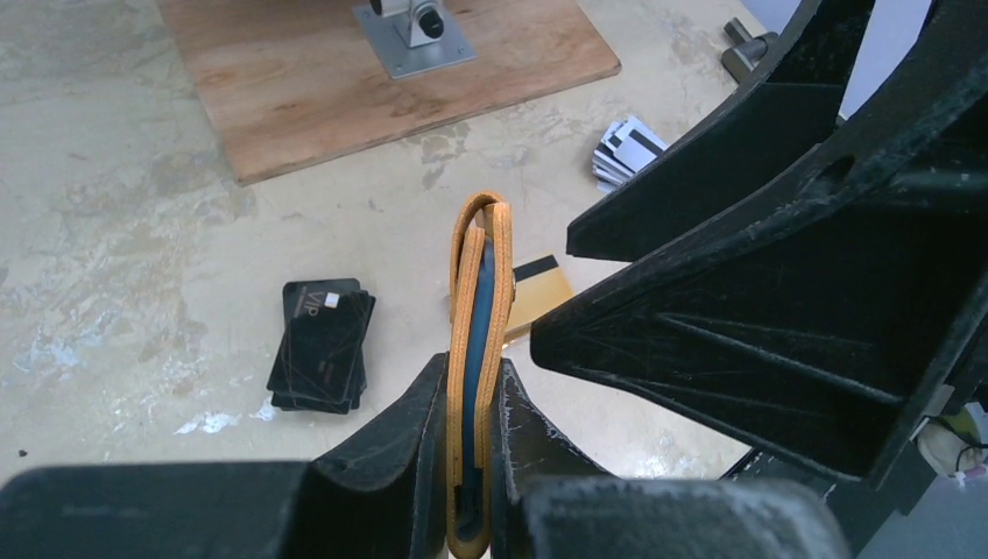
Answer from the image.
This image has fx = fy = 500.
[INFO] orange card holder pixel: [477, 291]
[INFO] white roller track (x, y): Not in the image.
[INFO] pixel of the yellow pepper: Not found.
